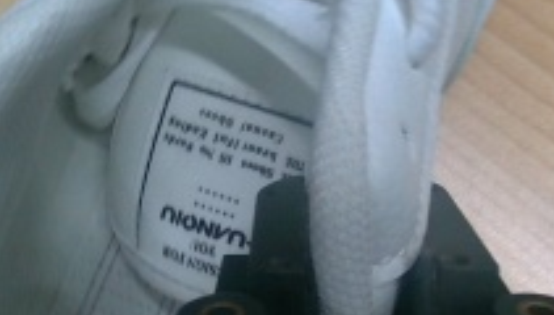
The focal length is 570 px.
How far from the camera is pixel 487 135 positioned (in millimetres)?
174

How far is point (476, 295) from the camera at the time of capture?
2.93 inches

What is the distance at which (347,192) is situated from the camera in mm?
81

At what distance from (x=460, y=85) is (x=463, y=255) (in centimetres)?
11.2

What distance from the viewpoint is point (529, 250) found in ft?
0.541

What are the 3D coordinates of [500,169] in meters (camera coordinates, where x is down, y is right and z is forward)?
(0.004, 0.068, 0.171)

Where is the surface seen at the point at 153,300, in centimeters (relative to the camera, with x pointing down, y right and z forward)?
(3.4, -2.9, 13.4)

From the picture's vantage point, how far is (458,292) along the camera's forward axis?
7.4 cm

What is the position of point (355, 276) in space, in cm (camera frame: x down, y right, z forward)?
(1.7, 1.1, 8.1)

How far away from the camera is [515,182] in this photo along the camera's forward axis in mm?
170

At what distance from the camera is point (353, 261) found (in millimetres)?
81

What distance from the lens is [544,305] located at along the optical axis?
0.069 meters

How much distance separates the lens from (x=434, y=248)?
0.262 feet
